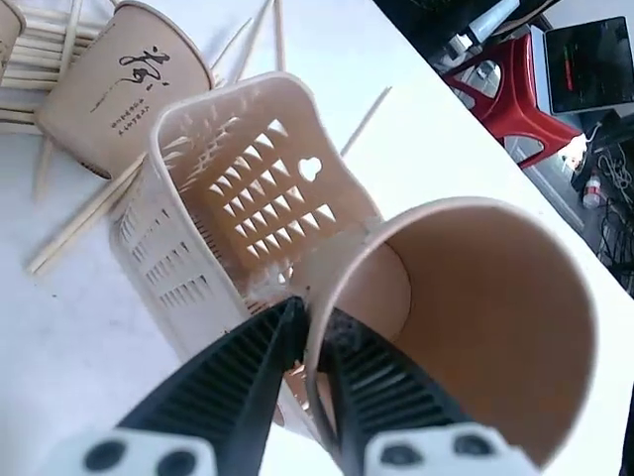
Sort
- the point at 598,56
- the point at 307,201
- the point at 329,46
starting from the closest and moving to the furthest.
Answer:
the point at 307,201 < the point at 329,46 < the point at 598,56

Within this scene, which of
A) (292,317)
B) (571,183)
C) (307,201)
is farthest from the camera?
(571,183)

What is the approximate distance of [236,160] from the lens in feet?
0.843

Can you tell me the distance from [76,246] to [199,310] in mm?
116

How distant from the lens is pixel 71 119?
0.780 ft

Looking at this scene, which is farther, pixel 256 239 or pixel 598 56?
pixel 598 56

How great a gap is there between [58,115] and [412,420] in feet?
0.794

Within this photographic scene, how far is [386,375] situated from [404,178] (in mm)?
345

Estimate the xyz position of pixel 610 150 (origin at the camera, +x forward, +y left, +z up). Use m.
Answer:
(2.268, -1.430, 0.446)

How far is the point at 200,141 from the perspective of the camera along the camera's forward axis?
0.218 m

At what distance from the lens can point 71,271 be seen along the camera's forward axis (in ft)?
0.882

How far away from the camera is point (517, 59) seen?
47.64 inches

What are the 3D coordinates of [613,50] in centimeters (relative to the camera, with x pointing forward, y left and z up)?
(115.8, -74.1, 48.9)

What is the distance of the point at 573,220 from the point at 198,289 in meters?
2.111

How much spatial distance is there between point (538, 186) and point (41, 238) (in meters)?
1.952

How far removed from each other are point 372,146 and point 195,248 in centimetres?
28.2

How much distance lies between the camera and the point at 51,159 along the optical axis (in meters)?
0.276

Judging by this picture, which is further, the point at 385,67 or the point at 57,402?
the point at 385,67

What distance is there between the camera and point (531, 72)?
1.183m

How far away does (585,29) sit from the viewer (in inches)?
47.29

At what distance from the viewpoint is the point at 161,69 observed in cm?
25.3

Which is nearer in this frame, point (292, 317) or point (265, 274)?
point (292, 317)

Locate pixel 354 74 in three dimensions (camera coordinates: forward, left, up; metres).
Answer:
(0.426, -0.025, 0.156)
